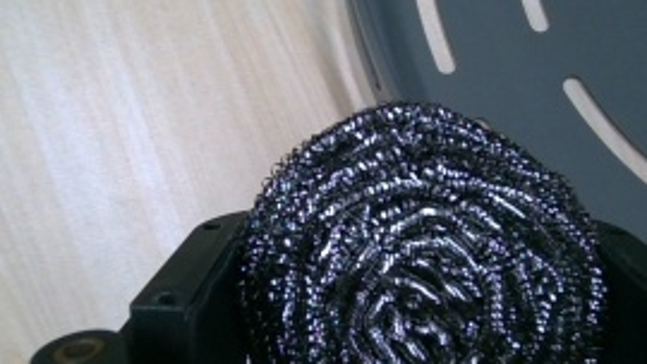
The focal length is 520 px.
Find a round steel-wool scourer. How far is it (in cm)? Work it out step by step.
Pixel: (422, 288)
Edge pixels: (243, 296), (602, 296)
Size in the image = 602 − 243 = 359 px
True size ≈ 5.5 cm
Depth = focal length × true size / size in the image = 520 × 5.5 / 359 = 8.0 cm
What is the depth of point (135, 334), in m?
0.068
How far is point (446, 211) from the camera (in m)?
0.074
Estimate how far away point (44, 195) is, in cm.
19.7
